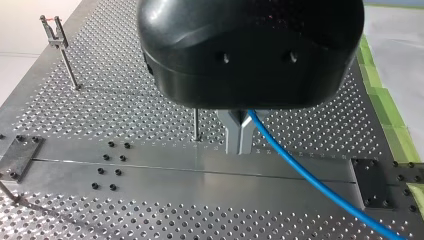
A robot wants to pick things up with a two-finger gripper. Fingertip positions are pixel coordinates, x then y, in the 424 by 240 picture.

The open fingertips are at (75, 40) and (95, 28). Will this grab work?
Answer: No

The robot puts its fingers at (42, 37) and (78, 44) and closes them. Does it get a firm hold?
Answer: No

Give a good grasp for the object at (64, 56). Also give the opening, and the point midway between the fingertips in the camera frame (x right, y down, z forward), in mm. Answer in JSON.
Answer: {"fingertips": [[36, 27], [71, 33]], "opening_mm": 74, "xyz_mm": [-302, -181, 573]}

